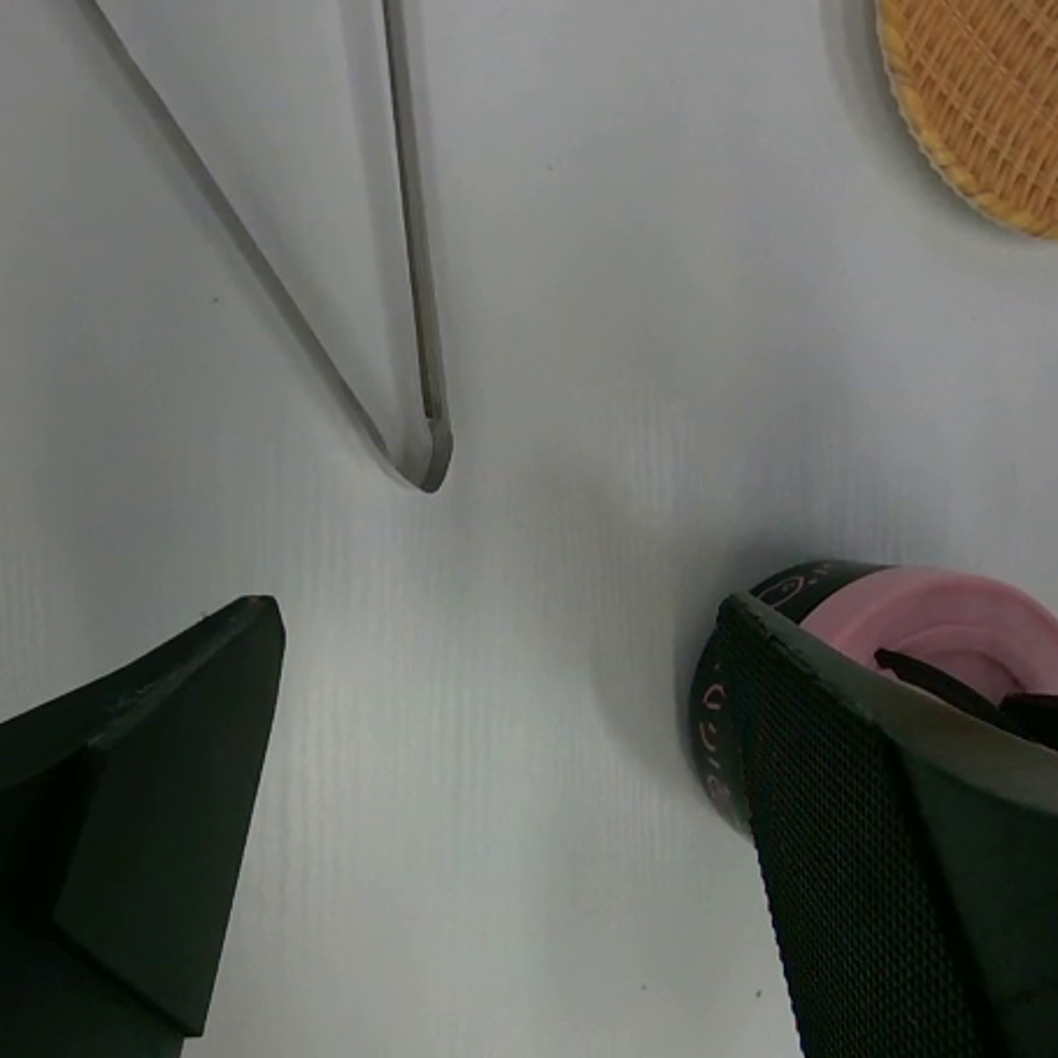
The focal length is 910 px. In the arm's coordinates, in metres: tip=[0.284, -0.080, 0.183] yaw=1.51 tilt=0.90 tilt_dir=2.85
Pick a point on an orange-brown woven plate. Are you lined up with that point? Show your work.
Orange-brown woven plate: at (1049, 63)
Spot straight below the gripper: (364, 557)
Gap right in the picture ≈ 0.275 m
Gap up in the picture ≈ 0.195 m
Picture right, in the arm's axes = (cos(yaw), sin(yaw)) = (cos(1.51), sin(1.51)) = (0.061, 0.998)
Picture up, in the arm's axes = (-sin(yaw), cos(yaw)) = (-0.998, 0.061)
Move = gap right × picture right + gap up × picture up = 0.275 × (0.061, 0.998) + 0.195 × (-0.998, 0.061) = (-0.178, 0.286) m
Target = tip + move = (0.284, -0.080) + (-0.178, 0.286) = (0.106, 0.206) m
Distance to move = √((-0.178)² + 0.286²) = 0.337 m
Lined up (within 0.02 m)? 0.337 ≥ 0.02, so no
